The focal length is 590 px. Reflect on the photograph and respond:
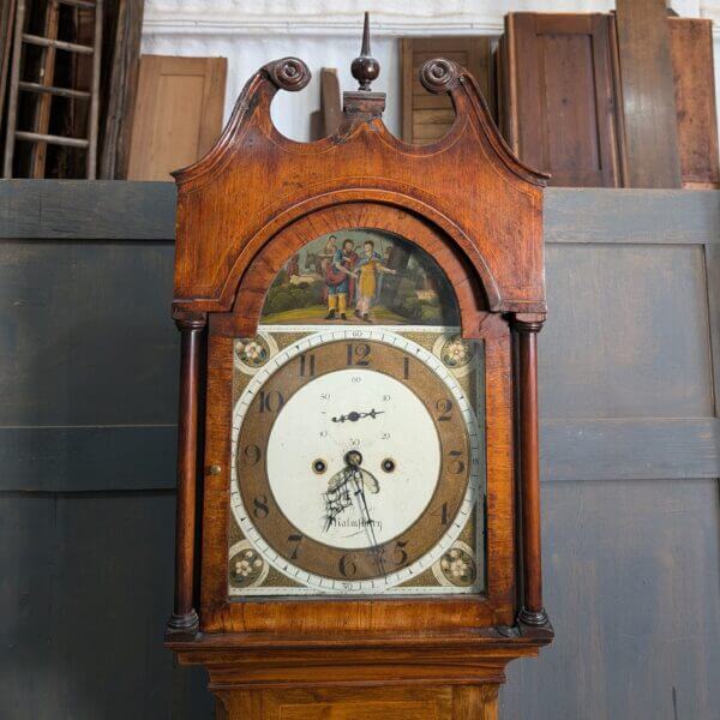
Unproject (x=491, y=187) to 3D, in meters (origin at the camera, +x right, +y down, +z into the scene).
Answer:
(0.22, -0.29, 0.98)

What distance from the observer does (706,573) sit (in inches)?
58.0

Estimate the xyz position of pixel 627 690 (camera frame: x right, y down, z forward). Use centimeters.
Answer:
(66, 81, 144)

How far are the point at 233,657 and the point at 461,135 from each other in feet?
3.03

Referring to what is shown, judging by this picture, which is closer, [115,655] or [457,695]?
[457,695]

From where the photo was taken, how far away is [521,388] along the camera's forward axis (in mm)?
965

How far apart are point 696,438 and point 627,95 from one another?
39.3 inches

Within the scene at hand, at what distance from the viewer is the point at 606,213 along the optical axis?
153 cm

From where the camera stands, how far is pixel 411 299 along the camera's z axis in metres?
0.99

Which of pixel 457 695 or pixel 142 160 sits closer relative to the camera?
pixel 457 695

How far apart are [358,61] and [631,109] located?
3.50 feet

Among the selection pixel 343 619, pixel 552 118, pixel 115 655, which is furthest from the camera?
pixel 552 118

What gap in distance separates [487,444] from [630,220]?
2.98 ft

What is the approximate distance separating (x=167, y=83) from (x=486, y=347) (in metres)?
1.43

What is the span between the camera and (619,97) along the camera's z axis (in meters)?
1.72

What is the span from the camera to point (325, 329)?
984 mm

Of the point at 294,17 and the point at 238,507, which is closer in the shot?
the point at 238,507

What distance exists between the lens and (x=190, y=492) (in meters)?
0.92

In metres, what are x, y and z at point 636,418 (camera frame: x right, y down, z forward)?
(0.70, 0.15, 1.49)

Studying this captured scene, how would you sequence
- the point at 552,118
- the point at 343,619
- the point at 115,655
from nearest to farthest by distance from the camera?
the point at 343,619 < the point at 115,655 < the point at 552,118

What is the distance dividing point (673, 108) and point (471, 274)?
116 cm

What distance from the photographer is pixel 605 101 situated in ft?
5.69

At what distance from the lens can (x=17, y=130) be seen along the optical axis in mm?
1711
